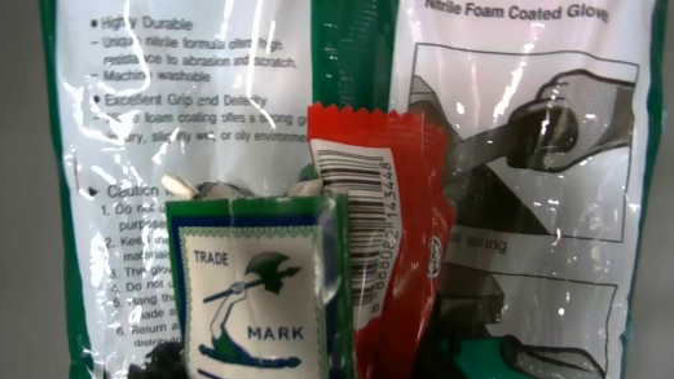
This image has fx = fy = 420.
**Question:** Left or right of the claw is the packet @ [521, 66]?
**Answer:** Right.

